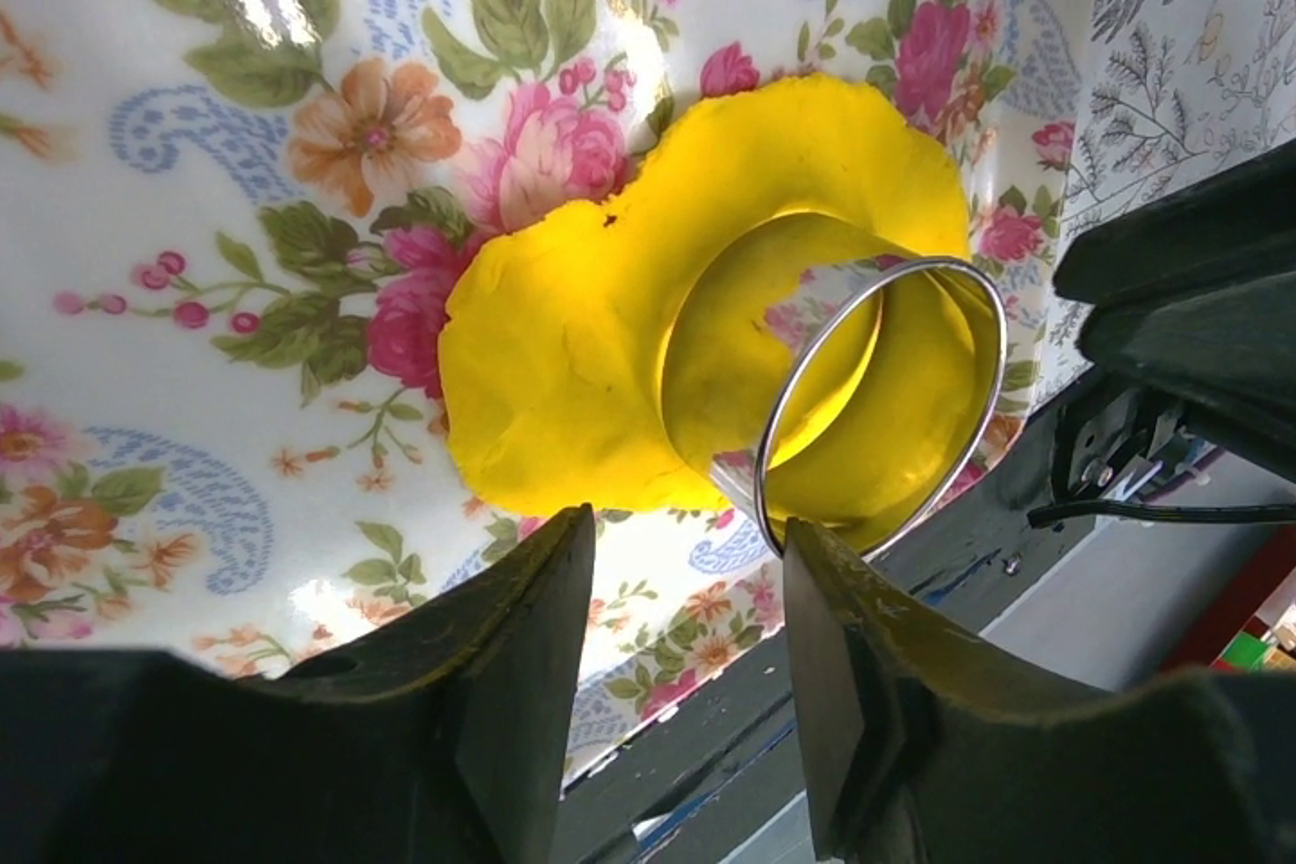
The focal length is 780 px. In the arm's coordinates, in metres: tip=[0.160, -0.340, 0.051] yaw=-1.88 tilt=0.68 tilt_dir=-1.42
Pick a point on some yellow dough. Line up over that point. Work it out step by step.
Yellow dough: at (616, 364)
Where the gripper would land: (613, 465)
Gap right in the image: about 0.001 m
Gap up in the image: about 0.026 m
Image right, in the arm's axes = (cos(yaw), sin(yaw)) = (cos(-1.88), sin(-1.88)) = (-0.304, -0.953)
Image up, in the arm's axes = (-sin(yaw), cos(yaw)) = (0.953, -0.304)
Move = gap right * image right + gap up * image up = 0.001 * (-0.304, -0.953) + 0.026 * (0.953, -0.304) = (0.024, -0.009) m
Target = tip + move = (0.160, -0.340) + (0.024, -0.009) = (0.184, -0.349) m
Length of the move = sqrt(0.024^2 + (-0.009)^2) = 0.026 m
Lined up before moving (within 0.02 m)? 0.026 >= 0.02, so no
